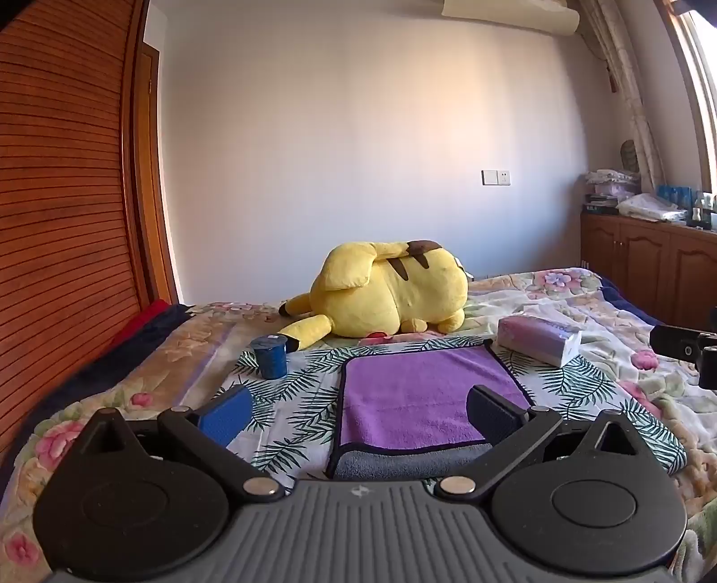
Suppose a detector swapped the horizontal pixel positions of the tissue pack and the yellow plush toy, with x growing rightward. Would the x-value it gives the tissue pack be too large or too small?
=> too small
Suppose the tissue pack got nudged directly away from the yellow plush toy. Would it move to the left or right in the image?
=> right
